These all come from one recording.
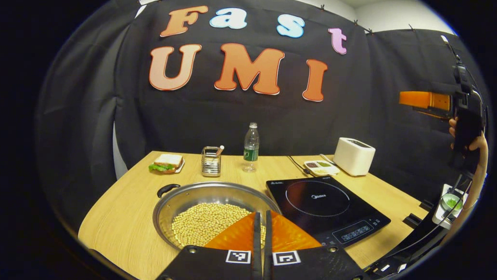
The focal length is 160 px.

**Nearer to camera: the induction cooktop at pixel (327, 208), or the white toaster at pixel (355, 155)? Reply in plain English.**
Going with the induction cooktop.

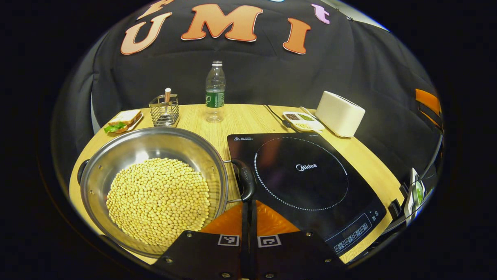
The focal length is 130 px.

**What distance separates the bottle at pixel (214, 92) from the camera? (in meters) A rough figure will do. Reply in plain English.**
It's about 0.37 m away.

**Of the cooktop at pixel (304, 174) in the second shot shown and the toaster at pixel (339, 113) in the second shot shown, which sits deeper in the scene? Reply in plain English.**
The toaster, I'd say.

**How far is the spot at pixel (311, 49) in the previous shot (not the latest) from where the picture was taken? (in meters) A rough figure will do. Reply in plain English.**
Around 0.75 m.

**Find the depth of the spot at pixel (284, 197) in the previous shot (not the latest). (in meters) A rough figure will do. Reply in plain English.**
Maybe 0.40 m.

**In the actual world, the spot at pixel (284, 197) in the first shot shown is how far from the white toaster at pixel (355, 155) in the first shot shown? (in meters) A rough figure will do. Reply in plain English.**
The distance is about 0.43 m.

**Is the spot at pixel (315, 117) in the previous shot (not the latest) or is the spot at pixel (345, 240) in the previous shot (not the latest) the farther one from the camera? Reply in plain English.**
It would be the spot at pixel (315, 117) in the previous shot (not the latest).

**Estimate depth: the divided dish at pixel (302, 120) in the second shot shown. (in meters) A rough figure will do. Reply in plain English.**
0.49 m from the camera.

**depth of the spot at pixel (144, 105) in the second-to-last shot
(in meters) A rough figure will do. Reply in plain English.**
It's 0.76 m away.

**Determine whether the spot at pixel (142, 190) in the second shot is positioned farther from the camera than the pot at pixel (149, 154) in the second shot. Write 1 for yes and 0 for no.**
0

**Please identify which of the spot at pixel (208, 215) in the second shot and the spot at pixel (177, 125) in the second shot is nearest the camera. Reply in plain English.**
The spot at pixel (208, 215) in the second shot sits closer.

